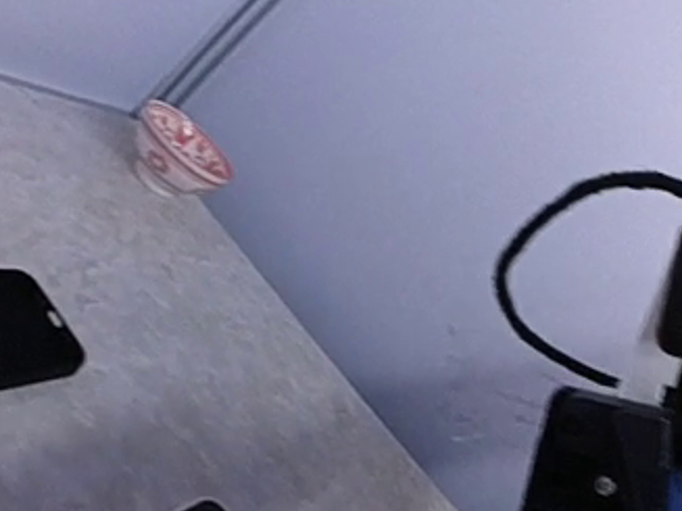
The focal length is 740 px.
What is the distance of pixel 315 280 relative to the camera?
84.5 centimetres

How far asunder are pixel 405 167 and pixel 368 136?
0.189 feet

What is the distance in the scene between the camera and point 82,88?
76.9cm

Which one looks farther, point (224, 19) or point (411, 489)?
point (224, 19)

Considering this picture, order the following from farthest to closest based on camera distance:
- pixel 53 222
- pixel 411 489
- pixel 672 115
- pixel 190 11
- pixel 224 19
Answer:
pixel 224 19, pixel 190 11, pixel 672 115, pixel 411 489, pixel 53 222

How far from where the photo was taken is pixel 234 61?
0.892 meters

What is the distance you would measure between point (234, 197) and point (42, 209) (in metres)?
0.378

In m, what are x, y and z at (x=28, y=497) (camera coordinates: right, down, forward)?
(-0.148, 0.112, 0.312)

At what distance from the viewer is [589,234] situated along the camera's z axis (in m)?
0.747

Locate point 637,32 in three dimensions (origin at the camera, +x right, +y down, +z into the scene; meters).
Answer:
(0.319, -0.246, 0.734)

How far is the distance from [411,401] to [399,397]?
0.049 feet

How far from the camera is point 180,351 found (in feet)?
1.742

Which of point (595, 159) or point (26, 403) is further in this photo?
point (595, 159)

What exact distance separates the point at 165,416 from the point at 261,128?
19.32 inches

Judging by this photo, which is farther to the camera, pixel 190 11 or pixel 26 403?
pixel 190 11

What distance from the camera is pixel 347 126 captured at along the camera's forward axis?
838 millimetres

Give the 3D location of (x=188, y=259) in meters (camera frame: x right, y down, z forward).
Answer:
(-0.139, 0.003, 0.665)

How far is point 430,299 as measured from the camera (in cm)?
80.2

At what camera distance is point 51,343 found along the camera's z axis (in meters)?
0.404

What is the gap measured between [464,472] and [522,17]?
1.670 ft

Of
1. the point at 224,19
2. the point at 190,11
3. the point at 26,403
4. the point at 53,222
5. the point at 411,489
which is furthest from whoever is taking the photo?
the point at 224,19

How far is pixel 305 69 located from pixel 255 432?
48.1 centimetres

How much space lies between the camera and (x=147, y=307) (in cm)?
54.0
